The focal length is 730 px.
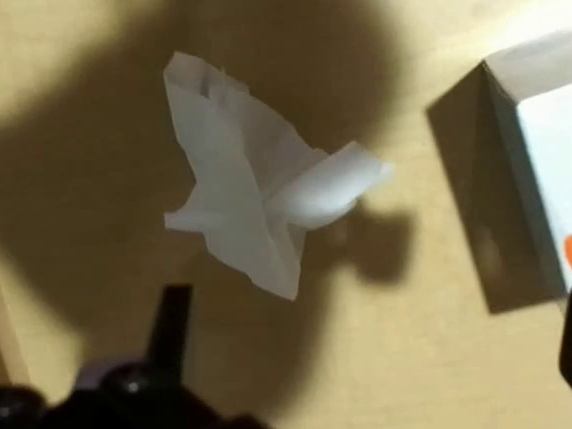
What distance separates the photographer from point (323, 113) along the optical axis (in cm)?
39.7

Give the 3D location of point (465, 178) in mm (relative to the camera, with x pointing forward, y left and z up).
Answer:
(400, -96, 19)

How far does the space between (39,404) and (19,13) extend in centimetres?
33.8

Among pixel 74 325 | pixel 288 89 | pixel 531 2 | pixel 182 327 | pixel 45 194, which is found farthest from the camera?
pixel 74 325

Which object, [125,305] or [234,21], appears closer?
[234,21]

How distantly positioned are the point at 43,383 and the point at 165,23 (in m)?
0.26

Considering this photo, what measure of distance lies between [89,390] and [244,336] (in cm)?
34.0

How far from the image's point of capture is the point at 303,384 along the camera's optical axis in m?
0.46

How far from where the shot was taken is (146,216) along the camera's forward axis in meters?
0.43

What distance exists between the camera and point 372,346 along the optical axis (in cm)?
44.1

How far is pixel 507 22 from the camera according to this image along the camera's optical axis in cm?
37.1

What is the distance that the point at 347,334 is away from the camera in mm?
441

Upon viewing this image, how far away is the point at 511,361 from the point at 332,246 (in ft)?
0.41

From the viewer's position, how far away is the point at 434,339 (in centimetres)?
43.5

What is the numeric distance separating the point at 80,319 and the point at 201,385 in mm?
88

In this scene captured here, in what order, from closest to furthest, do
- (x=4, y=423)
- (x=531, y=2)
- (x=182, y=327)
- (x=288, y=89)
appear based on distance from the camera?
(x=4, y=423), (x=182, y=327), (x=531, y=2), (x=288, y=89)

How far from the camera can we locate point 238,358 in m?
0.46

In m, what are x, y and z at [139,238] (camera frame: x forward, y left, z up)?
(0.436, 0.089, -0.015)

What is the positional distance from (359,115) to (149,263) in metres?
0.15

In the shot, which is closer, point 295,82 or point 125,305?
point 295,82

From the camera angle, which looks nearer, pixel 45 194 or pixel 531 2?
pixel 531 2

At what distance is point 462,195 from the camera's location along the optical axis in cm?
40.4

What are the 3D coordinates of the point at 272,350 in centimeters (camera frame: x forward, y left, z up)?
(45.1, 0.9, -8.4)
